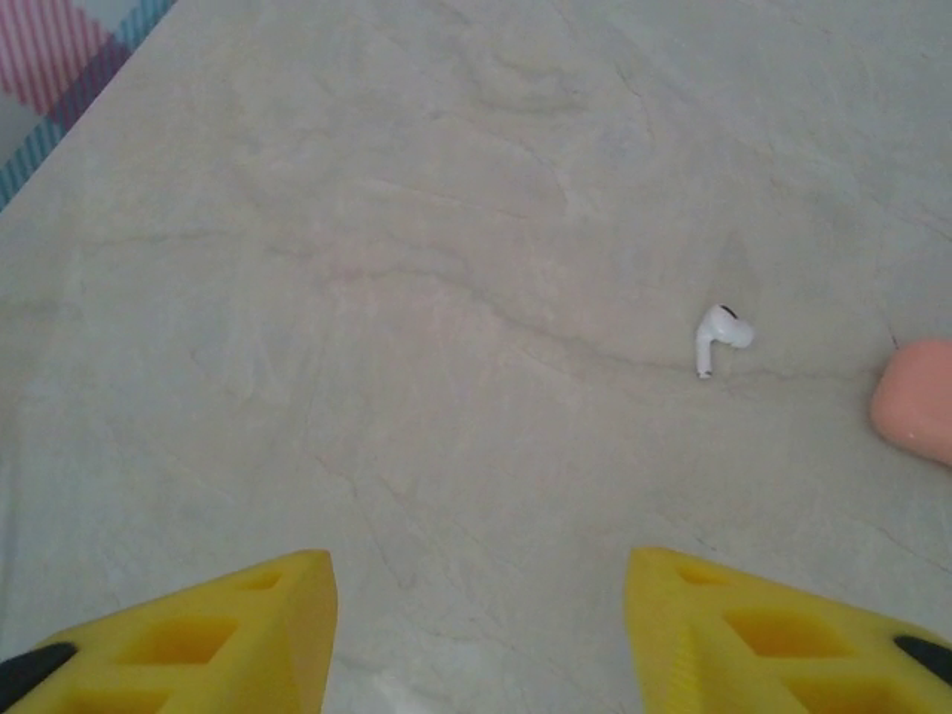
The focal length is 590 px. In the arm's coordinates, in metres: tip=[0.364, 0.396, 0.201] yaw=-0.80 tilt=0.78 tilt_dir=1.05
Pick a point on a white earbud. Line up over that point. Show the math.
White earbud: pixel (722, 326)
Where the gripper would land: (585, 546)
Gap right in the picture ≈ 0.067 m
Gap up in the picture ≈ 0.093 m
Picture right, in the arm's axes = (cos(yaw), sin(yaw)) = (cos(-0.80), sin(-0.80)) = (0.697, -0.717)
Picture up, in the arm's axes = (-sin(yaw), cos(yaw)) = (0.717, 0.697)
Move = gap right · picture right + gap up · picture up = 0.067 · (0.697, -0.717) + 0.093 · (0.717, 0.697) = (0.113, 0.017) m
New position = tip + move = (0.364, 0.396) + (0.113, 0.017) = (0.477, 0.413) m
Distance to move = √(0.113² + 0.017²) = 0.114 m
Lined up before the move (within 0.02 m)? 0.114 ≥ 0.02, so no
